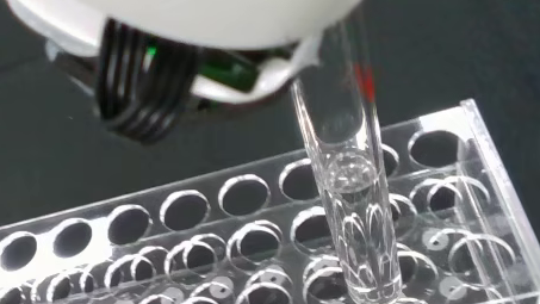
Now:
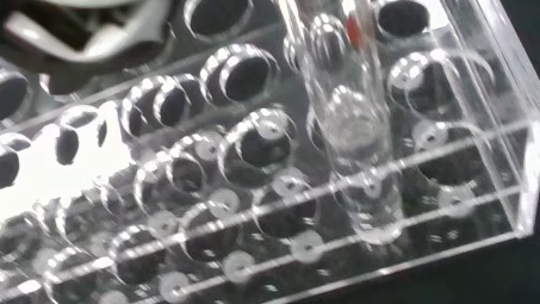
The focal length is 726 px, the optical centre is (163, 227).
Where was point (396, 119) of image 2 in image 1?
[425, 273]
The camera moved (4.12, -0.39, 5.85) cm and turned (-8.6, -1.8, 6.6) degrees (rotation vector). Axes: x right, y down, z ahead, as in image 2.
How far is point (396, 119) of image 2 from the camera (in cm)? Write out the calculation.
Same point in image 1: (425, 273)
Lens distortion: small
With the camera's turn undone = (425, 273) rotated by (8.6, 1.8, -6.6) degrees = (450, 132)
Parallax in x = 450 − 396 = 54 px
Pixels from centre = 450 − 163 = 287 px
Depth = (focal length × move right − pixels from centre × move ahead) / parallax = (726 × 4.12 − 287 × 5.85) / 54 = (2991.12 − 1678.95) / 54 = 1312.17 / 54 = 24.3 cm
